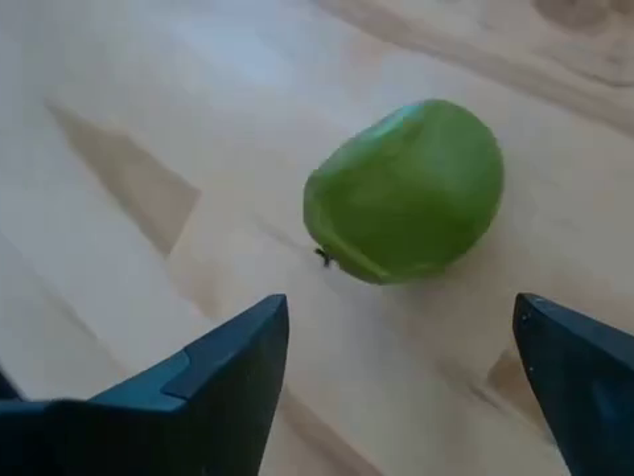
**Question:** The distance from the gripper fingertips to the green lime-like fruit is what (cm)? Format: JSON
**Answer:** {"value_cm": 3.3}

